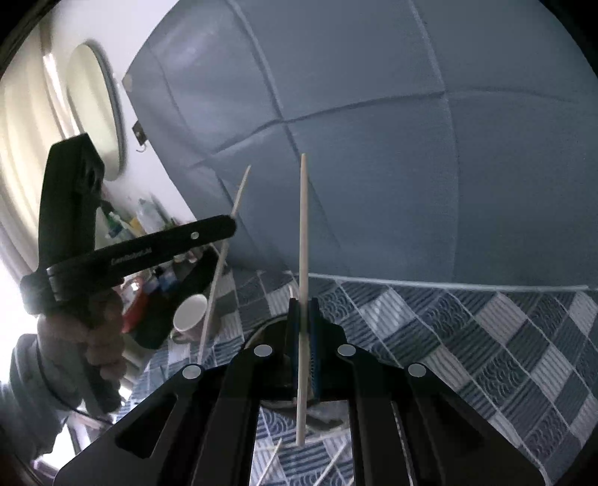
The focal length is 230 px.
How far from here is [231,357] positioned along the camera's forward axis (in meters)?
0.409

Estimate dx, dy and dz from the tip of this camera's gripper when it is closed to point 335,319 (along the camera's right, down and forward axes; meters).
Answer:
(0.067, 0.090, 0.272)

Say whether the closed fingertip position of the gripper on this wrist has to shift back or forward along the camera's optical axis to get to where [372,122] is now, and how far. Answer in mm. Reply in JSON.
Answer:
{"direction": "forward", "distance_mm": 101}

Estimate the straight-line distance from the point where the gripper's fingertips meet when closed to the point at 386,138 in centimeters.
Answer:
22.4

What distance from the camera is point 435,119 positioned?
190 mm

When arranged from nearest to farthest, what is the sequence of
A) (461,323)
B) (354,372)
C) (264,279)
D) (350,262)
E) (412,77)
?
1. (354,372)
2. (412,77)
3. (461,323)
4. (350,262)
5. (264,279)

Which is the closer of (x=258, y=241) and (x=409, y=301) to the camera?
(x=409, y=301)

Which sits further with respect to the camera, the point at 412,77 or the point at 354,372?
the point at 412,77

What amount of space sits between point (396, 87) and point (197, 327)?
0.518m

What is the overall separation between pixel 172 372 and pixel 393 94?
638 mm

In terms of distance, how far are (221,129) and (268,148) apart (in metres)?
0.096

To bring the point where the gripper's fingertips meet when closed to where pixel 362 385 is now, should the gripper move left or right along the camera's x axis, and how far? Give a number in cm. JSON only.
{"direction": "right", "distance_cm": 1.9}

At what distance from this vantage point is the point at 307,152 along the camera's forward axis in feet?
0.984

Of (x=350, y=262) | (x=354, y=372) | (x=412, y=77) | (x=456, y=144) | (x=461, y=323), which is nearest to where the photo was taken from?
(x=354, y=372)

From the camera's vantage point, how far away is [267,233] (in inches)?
18.67

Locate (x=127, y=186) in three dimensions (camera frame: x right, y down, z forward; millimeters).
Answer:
(-640, -235, 668)

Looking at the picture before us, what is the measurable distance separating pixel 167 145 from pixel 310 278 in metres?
0.449

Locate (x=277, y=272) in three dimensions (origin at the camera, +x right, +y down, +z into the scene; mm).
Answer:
(-49, 57, 559)

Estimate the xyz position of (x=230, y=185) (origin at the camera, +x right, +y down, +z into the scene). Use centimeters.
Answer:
(-13.0, -12.4, 42.2)

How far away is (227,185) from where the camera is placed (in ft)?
1.401

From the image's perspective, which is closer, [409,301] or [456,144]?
[456,144]

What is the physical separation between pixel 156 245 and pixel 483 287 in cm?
45.5

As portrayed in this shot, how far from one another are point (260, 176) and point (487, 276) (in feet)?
1.399

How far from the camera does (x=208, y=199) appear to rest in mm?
490

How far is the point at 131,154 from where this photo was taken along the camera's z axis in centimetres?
51.5

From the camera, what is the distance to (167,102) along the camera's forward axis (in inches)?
13.05

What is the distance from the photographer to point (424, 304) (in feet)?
1.136
